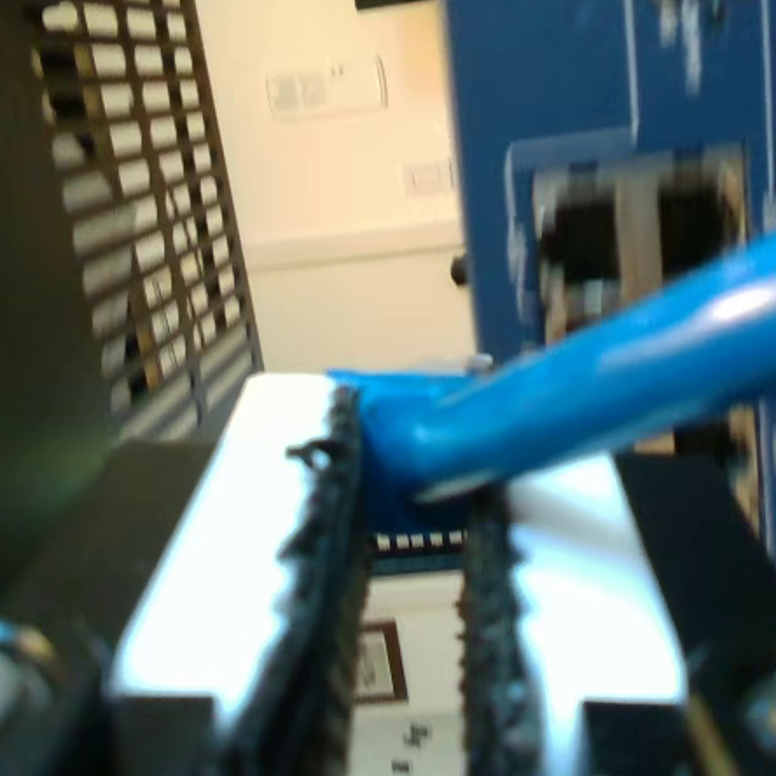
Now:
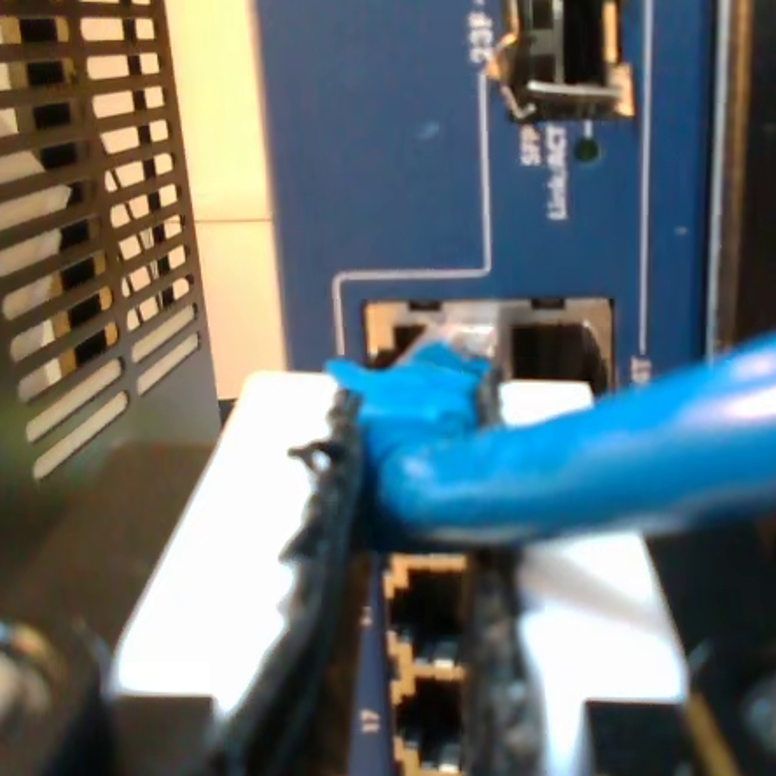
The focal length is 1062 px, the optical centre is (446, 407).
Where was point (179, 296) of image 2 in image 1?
[230, 319]
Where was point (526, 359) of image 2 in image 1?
[671, 204]
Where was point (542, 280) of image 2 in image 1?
[683, 129]
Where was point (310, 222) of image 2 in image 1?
[483, 102]
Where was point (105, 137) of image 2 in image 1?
[162, 168]
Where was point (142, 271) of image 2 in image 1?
[201, 295]
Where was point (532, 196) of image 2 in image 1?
[672, 55]
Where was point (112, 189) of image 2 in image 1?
[171, 217]
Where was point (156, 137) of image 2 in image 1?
[203, 170]
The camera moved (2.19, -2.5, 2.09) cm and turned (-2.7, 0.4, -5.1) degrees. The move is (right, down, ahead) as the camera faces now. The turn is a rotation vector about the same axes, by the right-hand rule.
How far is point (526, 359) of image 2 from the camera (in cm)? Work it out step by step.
In image 1: (671, 204)
Lens distortion: small
Corrected for the turn = (671, 204) rotated by (2.7, -0.4, 5.1) degrees = (685, 173)
Parallax in y = 173 − 359 = -186 px
Pixels from centre = 173 − 407 = -234 px
Depth = (focal length × move down − pixels from centre × move ahead) ÷ parallax = (1062 × (-2.5) − (-234) × 2.09) ÷ (-186) = (-2655 − (-489.06)) ÷ (-186) = -2165.94 ÷ (-186) = 11.6 cm
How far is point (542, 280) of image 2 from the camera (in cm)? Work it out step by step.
In image 1: (683, 129)
Lens distortion: small
Corrected for the turn = (683, 129) rotated by (2.7, -0.4, 5.1) degrees = (705, 98)
Parallax in y = 98 − 280 = -182 px
Pixels from centre = 98 − 407 = -309 px
Depth = (focal length × move down − pixels from centre × move ahead) ÷ parallax = (1062 × (-2.5) − (-309) × 2.09) ÷ (-182) = (-2655 − (-645.81)) ÷ (-182) = -2009.19 ÷ (-182) = 11.0 cm
